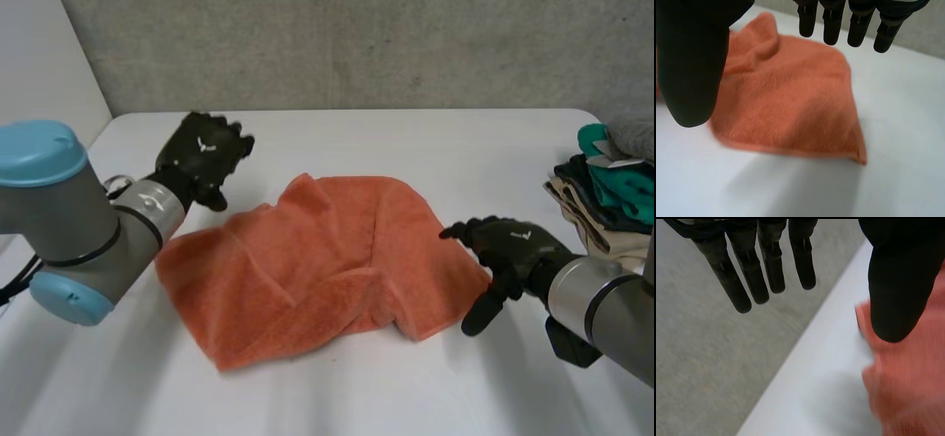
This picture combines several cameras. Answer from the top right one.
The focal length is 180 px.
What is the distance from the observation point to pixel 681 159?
17.9 centimetres

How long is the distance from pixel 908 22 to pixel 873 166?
579 millimetres

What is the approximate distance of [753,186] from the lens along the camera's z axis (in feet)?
0.547

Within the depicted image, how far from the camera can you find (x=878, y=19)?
0.615 m

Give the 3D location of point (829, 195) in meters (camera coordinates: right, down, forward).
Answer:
(0.029, 0.085, 0.169)

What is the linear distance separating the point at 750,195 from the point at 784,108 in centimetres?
12.4

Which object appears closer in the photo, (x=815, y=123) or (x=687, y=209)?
(x=687, y=209)

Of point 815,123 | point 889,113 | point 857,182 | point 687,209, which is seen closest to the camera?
point 687,209

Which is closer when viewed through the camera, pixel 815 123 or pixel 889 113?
pixel 815 123

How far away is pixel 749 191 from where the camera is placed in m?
0.162

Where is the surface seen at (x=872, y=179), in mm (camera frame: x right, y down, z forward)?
(79, 77, 189)

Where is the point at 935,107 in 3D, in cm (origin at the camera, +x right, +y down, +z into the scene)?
(25.2, 0.0, 32.5)

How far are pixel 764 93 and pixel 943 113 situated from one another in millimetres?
310

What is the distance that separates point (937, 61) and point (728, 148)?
0.642m

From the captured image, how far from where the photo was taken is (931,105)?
1.068 ft

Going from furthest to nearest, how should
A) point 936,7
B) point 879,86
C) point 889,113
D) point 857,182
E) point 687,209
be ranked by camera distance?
point 936,7 > point 879,86 > point 889,113 > point 857,182 > point 687,209

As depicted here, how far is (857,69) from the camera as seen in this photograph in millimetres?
403

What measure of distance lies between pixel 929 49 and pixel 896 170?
563 millimetres

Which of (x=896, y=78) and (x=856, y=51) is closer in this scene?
(x=896, y=78)

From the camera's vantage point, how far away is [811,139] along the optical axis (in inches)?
8.52

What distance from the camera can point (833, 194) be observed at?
0.170 meters

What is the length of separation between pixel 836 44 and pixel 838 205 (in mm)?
466

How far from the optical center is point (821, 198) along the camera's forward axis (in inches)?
6.52
